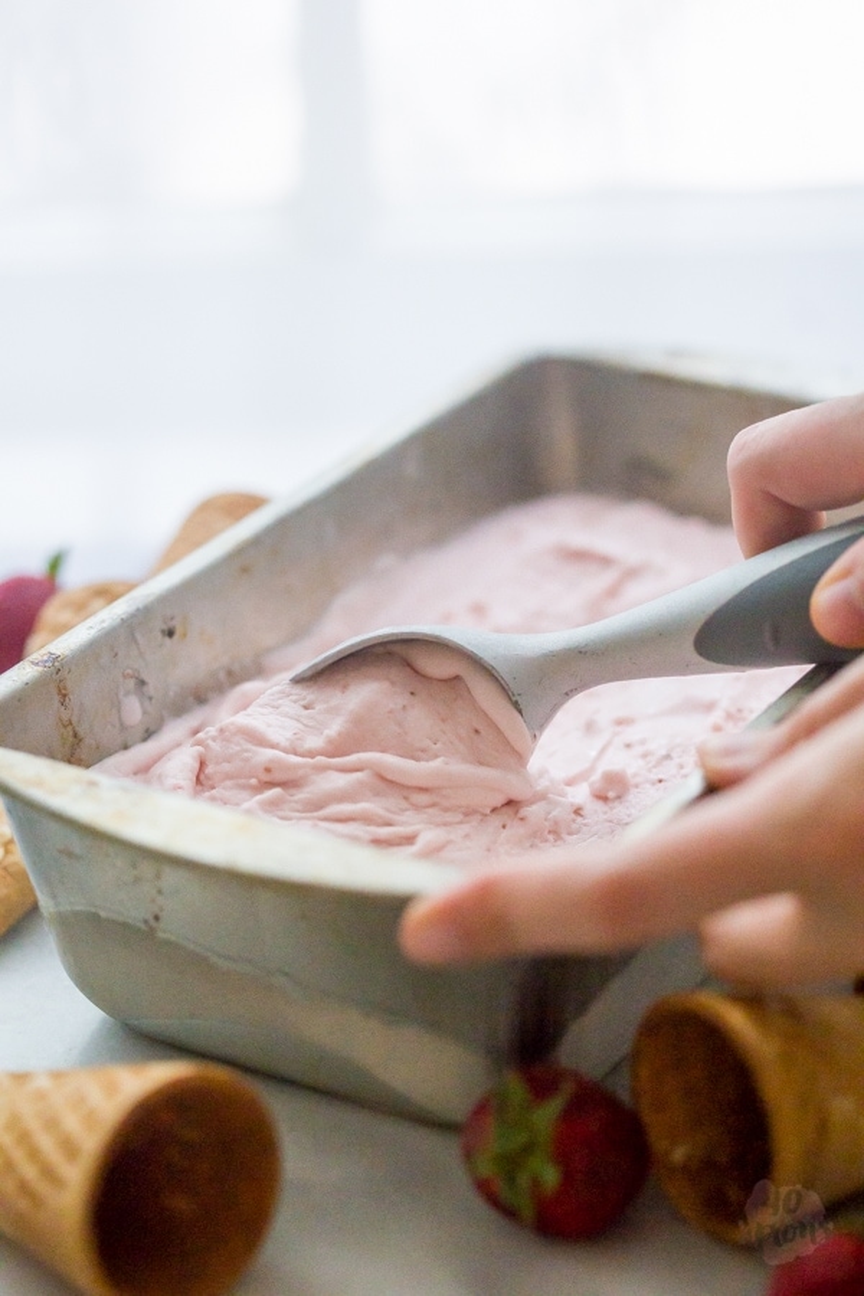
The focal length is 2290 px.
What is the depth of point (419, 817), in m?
0.49
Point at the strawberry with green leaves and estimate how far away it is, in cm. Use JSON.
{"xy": [555, 1151], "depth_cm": 40.8}
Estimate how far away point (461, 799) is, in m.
0.49
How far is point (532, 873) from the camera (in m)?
0.38
